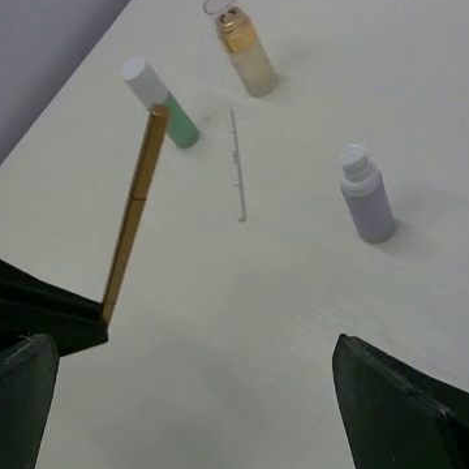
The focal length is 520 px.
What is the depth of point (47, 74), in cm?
77.1
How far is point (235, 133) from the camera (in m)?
0.56
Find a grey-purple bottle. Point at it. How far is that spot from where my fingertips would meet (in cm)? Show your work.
Where the fingertips would meet: pixel (192, 343), depth ~ 14.9 cm
Grey-purple bottle: pixel (366, 198), depth ~ 38.1 cm
Ahead = object depth - fingertip depth = 38.1 - 14.9 = 23.2 cm
Right of the fingertips ~ 12.9 cm
Down from the fingertips ~ -7.5 cm
Straight-line distance = sqrt(ahead**2 + right**2 + down**2) = sqrt(23.2**2 + 12.9**2 + (-7.5)**2) = 27.6 cm
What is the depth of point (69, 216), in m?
0.63
